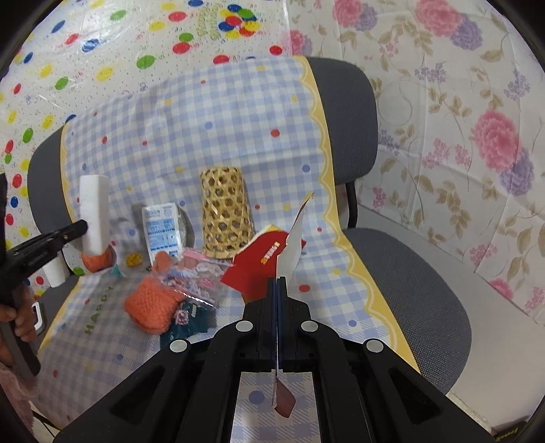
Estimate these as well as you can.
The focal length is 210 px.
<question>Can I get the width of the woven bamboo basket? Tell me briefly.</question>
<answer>My estimate is 7.7 cm.</answer>
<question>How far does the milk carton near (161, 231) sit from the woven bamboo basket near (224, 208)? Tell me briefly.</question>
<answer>Straight line: 13.8 cm.</answer>
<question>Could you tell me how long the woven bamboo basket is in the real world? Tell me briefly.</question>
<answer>It's about 14.1 cm long.</answer>
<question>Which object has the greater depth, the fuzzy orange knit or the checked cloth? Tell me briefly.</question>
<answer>It's the checked cloth.</answer>
